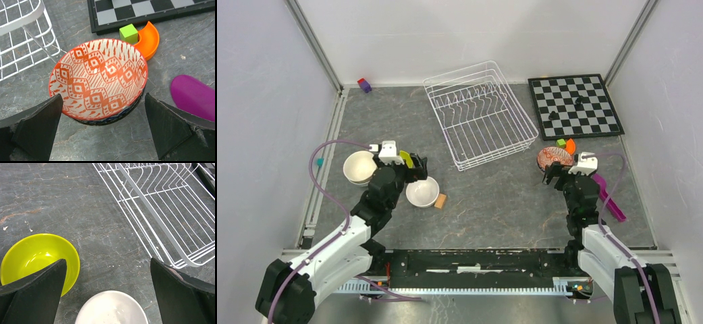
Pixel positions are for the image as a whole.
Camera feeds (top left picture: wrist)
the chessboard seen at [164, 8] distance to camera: 0.268 metres.
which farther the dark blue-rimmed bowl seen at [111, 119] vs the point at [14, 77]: The point at [14, 77].
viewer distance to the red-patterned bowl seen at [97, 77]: 0.220 metres.
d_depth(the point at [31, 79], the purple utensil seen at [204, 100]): 0.081 metres.
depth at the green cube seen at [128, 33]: 0.250 metres.
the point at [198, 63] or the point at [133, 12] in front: The point at [198, 63].
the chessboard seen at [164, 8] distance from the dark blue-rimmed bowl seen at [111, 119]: 0.236 metres.
